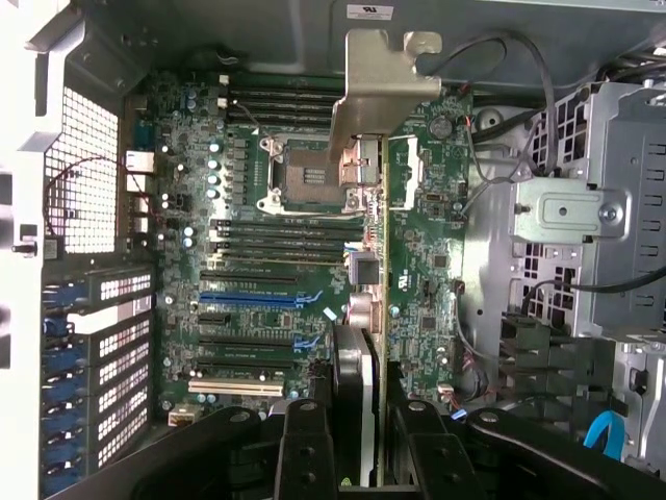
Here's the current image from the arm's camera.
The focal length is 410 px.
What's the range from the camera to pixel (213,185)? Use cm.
37.8 cm
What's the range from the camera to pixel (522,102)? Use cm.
39.5 cm
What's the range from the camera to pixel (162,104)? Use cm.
37.5 cm
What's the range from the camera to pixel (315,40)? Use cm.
31.3 cm
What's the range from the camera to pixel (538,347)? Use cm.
31.6 cm
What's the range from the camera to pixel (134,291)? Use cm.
33.9 cm
